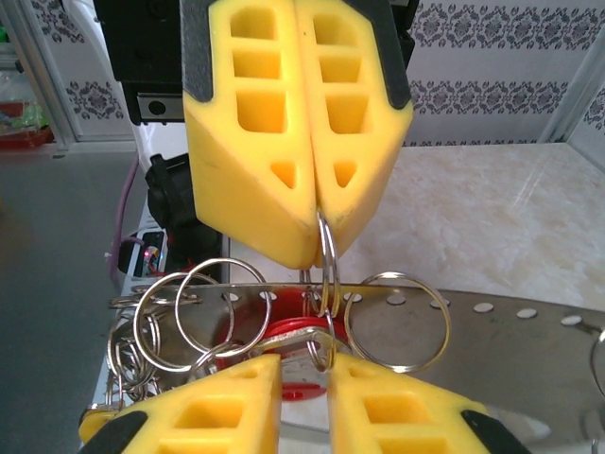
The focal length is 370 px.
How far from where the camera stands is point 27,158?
0.637m

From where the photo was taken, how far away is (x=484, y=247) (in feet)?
1.775

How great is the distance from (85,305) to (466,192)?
1.948 feet

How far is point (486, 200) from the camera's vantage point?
2.039 feet

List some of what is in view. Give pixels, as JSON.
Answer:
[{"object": "single ring", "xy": [397, 323]}, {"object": "keyring", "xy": [444, 330]}]

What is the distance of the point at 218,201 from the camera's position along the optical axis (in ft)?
0.276

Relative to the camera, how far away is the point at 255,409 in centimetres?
6.5

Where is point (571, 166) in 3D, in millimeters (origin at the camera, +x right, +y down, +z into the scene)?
(524, -125, 717)

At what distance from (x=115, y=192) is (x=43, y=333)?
0.820 feet

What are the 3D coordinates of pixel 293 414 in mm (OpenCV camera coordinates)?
(-9, 177, 357)

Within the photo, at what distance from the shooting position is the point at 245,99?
7.7 cm

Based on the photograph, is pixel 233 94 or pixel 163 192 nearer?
pixel 233 94

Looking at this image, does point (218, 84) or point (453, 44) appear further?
point (453, 44)

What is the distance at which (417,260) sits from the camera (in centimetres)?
51.3

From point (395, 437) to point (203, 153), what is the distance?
0.063 m

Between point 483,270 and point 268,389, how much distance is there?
50.5 cm

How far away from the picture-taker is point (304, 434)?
1.131 ft

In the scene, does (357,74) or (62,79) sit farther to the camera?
(62,79)
